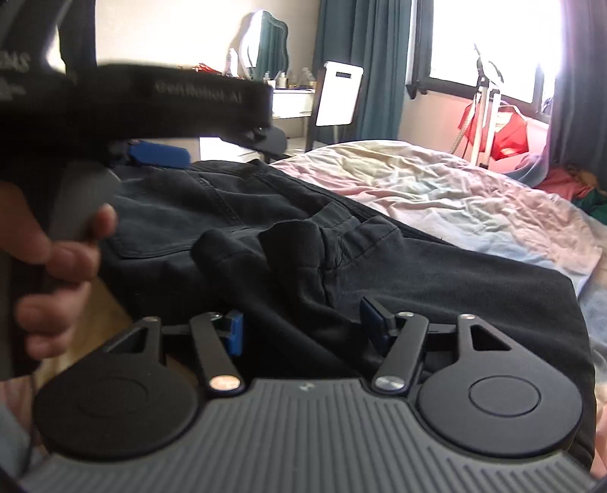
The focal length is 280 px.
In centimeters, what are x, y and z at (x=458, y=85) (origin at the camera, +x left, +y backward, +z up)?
(-100.5, -150.2, 100.8)

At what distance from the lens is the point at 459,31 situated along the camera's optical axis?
4.429ft

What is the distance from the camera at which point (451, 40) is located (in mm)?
1430

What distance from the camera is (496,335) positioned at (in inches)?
2.77

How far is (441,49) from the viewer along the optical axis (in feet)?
5.00

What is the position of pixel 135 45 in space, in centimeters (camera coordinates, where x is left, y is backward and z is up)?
(90.2, -100.4, 98.5)

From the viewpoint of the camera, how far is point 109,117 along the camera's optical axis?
9.1 centimetres

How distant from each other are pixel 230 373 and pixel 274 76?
225.8 cm

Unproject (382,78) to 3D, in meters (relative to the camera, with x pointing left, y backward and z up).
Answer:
(-0.537, -1.785, 1.147)

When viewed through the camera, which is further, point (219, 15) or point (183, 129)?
point (219, 15)

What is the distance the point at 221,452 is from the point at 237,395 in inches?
0.71

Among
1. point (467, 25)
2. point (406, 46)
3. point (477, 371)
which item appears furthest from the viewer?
point (406, 46)

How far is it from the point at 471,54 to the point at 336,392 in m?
2.12

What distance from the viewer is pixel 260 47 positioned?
1720mm

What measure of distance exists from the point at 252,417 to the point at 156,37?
1.72 m

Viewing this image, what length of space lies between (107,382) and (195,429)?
2.7 centimetres

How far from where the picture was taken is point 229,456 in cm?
3.6

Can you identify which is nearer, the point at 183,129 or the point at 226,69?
the point at 183,129

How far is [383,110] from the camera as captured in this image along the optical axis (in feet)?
6.13

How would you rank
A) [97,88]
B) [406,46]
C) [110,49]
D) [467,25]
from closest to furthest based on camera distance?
[97,88], [110,49], [467,25], [406,46]

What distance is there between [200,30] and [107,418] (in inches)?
73.53

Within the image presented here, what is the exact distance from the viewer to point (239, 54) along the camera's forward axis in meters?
1.55

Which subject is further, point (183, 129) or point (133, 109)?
point (183, 129)
